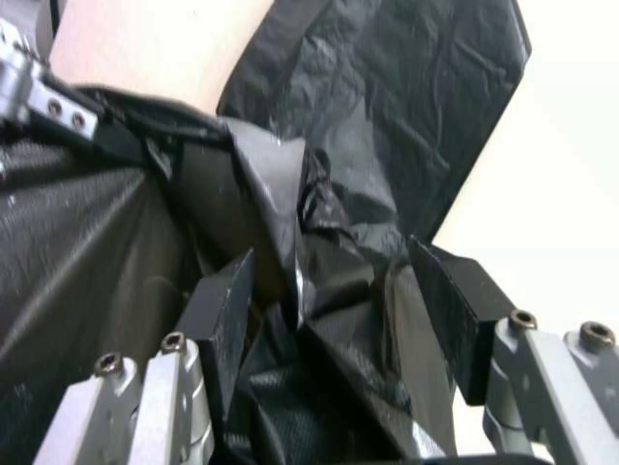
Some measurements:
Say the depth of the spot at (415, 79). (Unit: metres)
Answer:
~0.375m
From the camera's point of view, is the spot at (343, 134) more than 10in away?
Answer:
Yes
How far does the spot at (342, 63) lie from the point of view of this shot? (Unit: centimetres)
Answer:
~38.8cm
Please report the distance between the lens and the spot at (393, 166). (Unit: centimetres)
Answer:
~38.6cm
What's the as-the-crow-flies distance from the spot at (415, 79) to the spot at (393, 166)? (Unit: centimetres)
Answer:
~8.1cm
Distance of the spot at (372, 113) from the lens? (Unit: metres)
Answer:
~0.386m
